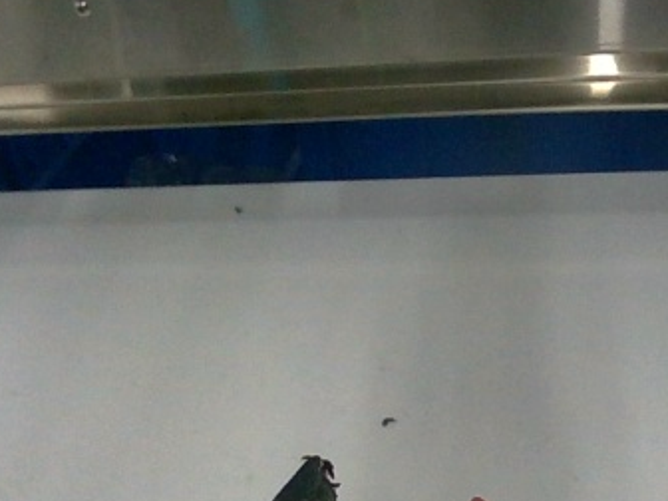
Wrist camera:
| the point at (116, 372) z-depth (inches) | 18.2 |
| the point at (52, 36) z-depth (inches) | 17.8 |
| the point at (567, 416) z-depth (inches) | 14.8 |
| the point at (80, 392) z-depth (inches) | 18.0 |
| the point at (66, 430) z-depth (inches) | 17.4 |
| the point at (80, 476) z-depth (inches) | 16.5 |
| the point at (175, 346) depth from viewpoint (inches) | 18.4 |
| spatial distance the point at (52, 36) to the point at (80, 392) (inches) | 7.6 |
